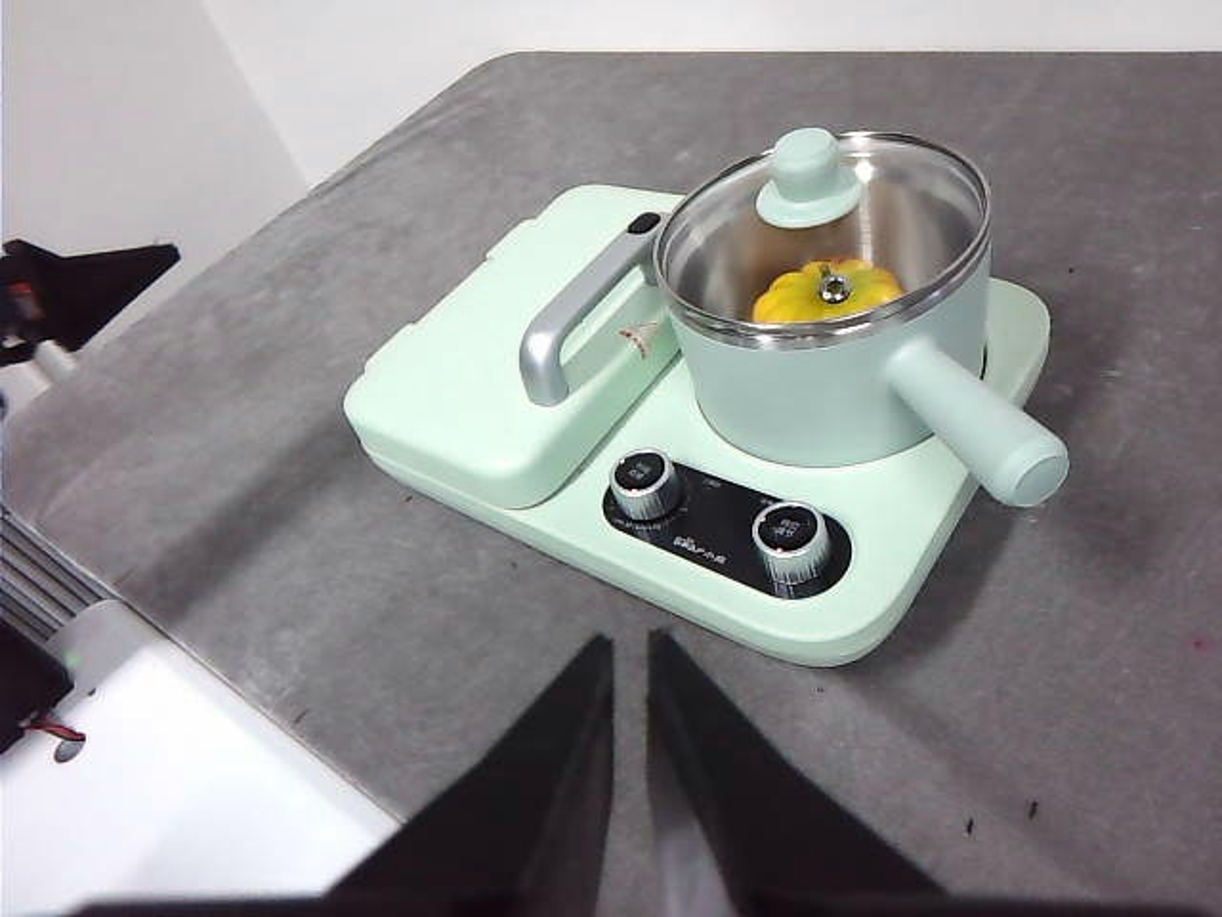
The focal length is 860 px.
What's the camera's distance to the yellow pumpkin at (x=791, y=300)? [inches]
The yellow pumpkin at (x=791, y=300) sits about 17.1 in away.

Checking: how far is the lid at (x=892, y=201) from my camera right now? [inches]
Its depth is about 16.9 in.

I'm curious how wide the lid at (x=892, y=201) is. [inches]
Something like 3.9 in.

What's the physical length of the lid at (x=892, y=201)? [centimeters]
around 15.5 cm

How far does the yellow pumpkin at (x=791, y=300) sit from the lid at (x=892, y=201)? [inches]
The distance is about 2.7 in.

